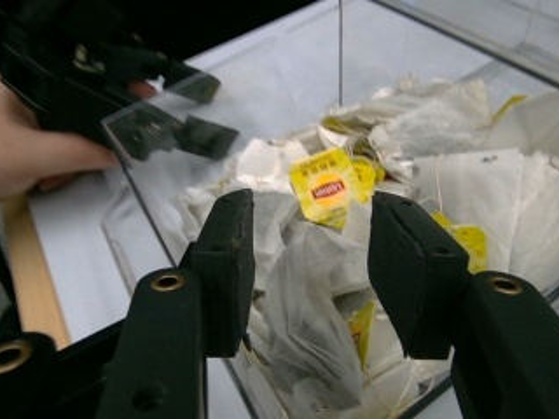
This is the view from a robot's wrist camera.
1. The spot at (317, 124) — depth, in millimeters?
188
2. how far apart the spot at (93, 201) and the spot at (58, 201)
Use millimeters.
27
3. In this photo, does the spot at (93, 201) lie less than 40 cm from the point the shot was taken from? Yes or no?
Yes
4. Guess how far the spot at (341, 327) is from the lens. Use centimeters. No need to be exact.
10
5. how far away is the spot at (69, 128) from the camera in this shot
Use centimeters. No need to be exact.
22
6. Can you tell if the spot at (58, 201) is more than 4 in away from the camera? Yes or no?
Yes
